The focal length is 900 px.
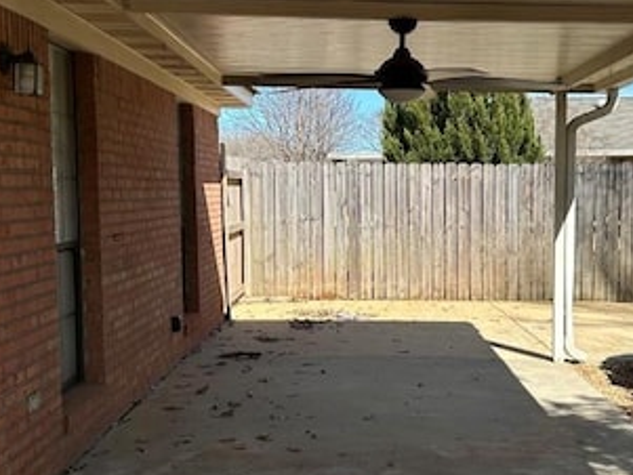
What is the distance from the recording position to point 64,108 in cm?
566

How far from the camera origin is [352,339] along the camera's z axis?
9.54 meters

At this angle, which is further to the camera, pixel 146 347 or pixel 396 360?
pixel 396 360

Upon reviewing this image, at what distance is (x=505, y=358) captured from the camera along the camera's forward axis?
27.7 ft

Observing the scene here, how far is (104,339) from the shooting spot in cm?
582

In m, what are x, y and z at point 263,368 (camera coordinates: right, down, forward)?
(-0.46, 1.16, 7.91)

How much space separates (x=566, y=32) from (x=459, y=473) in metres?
2.95

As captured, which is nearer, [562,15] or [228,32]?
[562,15]

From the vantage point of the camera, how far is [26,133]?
451 centimetres

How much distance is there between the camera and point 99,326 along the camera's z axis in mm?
5777

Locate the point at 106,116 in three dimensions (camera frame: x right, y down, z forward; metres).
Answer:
(-1.37, -0.79, 6.00)

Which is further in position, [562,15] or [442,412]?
[442,412]

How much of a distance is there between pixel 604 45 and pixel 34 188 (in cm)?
404

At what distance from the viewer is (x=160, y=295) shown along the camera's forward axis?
24.2 ft

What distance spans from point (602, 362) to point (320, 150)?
2388 centimetres

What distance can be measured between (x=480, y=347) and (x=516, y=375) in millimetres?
1349

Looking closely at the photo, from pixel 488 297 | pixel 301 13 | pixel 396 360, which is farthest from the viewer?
pixel 488 297

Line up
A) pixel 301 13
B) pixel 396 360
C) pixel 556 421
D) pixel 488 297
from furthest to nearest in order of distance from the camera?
pixel 488 297 > pixel 396 360 > pixel 556 421 > pixel 301 13

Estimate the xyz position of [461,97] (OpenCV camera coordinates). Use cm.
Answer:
(275, -264, 1695)

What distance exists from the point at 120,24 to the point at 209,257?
168 inches

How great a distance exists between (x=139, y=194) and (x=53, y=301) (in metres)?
2.03

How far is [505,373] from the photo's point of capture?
7.74m

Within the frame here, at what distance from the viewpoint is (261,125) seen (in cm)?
3208
